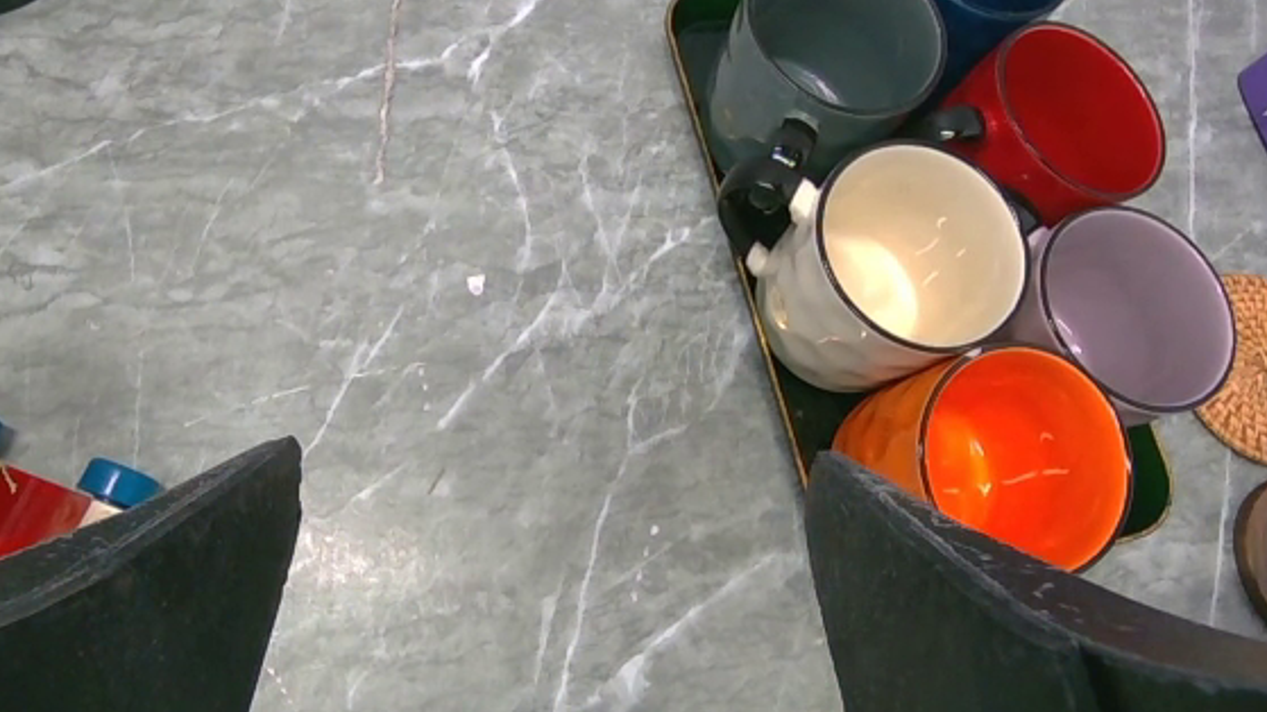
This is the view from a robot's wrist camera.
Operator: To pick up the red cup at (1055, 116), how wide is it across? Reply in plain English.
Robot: The real-world width of the red cup at (1055, 116) is close to 9.0 cm.
